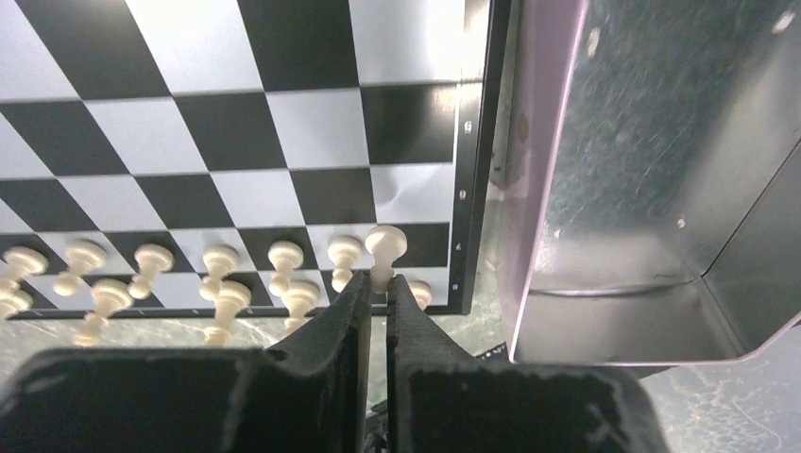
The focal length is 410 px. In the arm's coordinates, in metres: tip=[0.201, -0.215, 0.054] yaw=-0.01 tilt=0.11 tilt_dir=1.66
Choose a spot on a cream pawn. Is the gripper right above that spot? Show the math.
Cream pawn: at (385, 243)
Going straight down, the gripper lands at: (386, 213)
Gap right in the image ≈ 0.001 m
Gap up in the image ≈ 0.007 m (measured in the arm's xy plane; from this camera angle, the point appears below the landing spot)
Image right, in the arm's axes = (cos(yaw), sin(yaw)) = (cos(-0.01), sin(-0.01)) = (1.000, -0.010)
Image up, in the arm's axes = (-sin(yaw), cos(yaw)) = (0.010, 1.000)
Move = gap right × image right + gap up × image up = 0.001 × (1.000, -0.010) + 0.007 × (0.010, 1.000) = (0.001, 0.007) m
Goal = tip + move = (0.201, -0.215) + (0.001, 0.007) = (0.202, -0.208) m
Distance to move = √(0.001² + 0.007²) = 0.007 m
Lined up (within 0.02 m)? 0.007 < 0.02, so yes
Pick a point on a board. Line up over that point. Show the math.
Board: at (477, 189)
Going straight down, the gripper lands at: (386, 213)
Gap right in the image ≈ 0.037 m
Gap up in the image ≈ 0.014 m
Image right, in the arm's axes = (cos(yaw), sin(yaw)) = (cos(-0.01), sin(-0.01)) = (1.000, -0.010)
Image up, in the arm's axes = (-sin(yaw), cos(yaw)) = (0.010, 1.000)
Move = gap right × image right + gap up × image up = 0.037 × (1.000, -0.010) + 0.014 × (0.010, 1.000) = (0.037, 0.014) m
Goal = tip + move = (0.201, -0.215) + (0.037, 0.014) = (0.238, -0.201) m
Distance to move = √(0.037² + 0.014²) = 0.040 m
Already lined up (within 0.02 m)? 0.040 ≥ 0.02, so no
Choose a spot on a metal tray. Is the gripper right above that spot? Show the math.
Metal tray: at (614, 189)
Going straight down, the gripper lands at: (386, 213)
Gap right in the image ≈ 0.100 m
Gap up in the image ≈ 0.005 m
Image right, in the arm's axes = (cos(yaw), sin(yaw)) = (cos(-0.01), sin(-0.01)) = (1.000, -0.010)
Image up, in the arm's axes = (-sin(yaw), cos(yaw)) = (0.010, 1.000)
Move = gap right × image right + gap up × image up = 0.100 × (1.000, -0.010) + 0.005 × (0.010, 1.000) = (0.100, 0.004) m
Goal = tip + move = (0.201, -0.215) + (0.100, 0.004) = (0.301, -0.211) m
Distance to move = √(0.100² + 0.004²) = 0.100 m
Lined up (within 0.02 m)? 0.100 ≥ 0.02, so no
